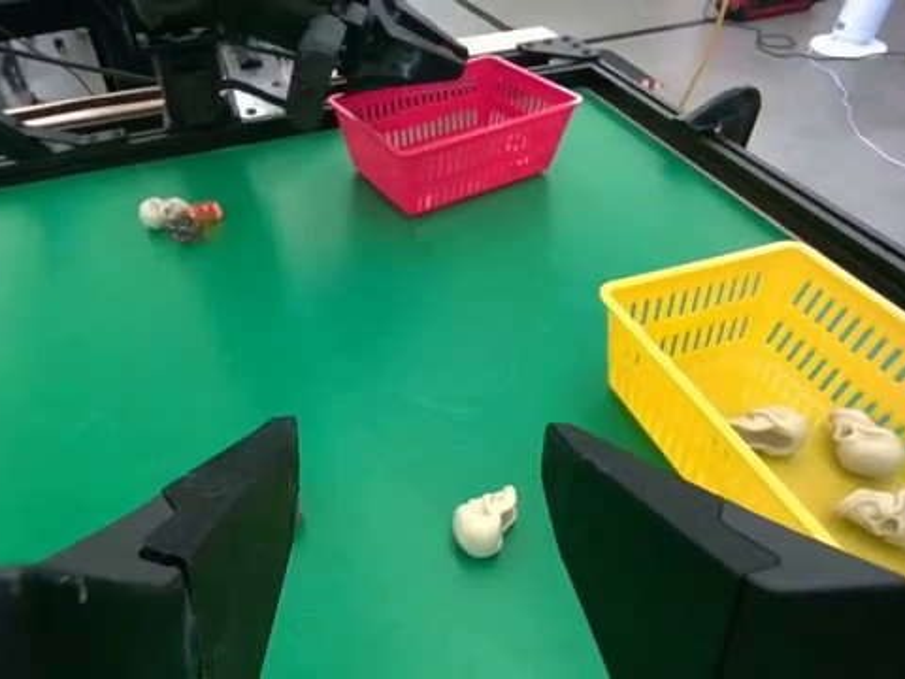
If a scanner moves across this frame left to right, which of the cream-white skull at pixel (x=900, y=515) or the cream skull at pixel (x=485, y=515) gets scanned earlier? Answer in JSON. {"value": "the cream skull"}
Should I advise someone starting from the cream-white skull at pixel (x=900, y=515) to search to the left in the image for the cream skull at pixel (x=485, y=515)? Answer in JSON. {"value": "yes"}
